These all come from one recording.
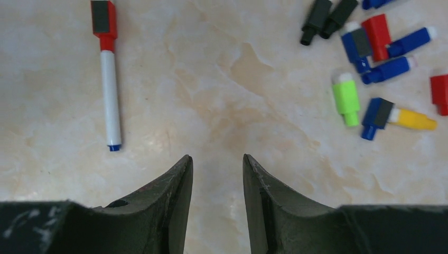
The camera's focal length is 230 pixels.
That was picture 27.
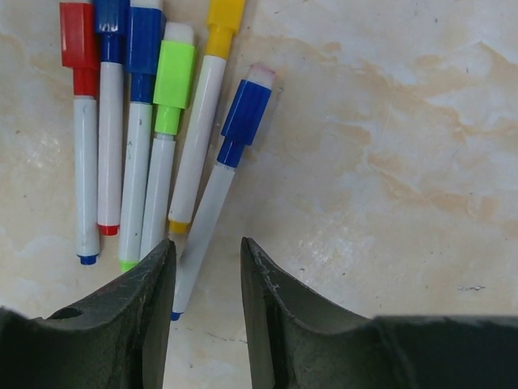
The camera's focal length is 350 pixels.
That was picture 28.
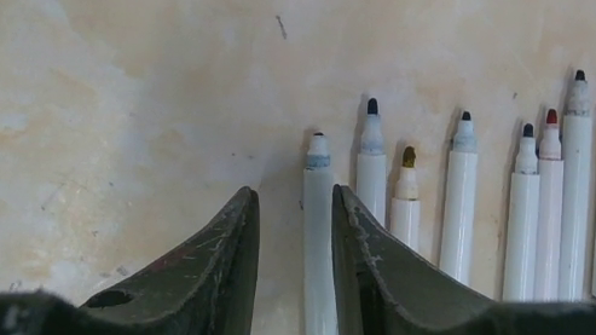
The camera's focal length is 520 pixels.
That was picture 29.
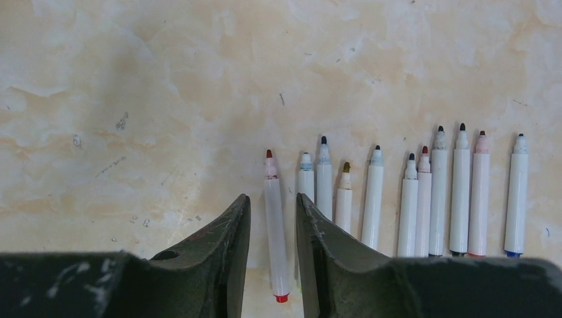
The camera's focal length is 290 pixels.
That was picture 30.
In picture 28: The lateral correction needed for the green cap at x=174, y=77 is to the left.
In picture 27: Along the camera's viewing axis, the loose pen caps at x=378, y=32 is 17.1 centimetres out.
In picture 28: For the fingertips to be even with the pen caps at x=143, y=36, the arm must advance 5.0 centimetres.
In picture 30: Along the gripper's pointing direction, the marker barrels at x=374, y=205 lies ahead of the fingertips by 1.1 centimetres.
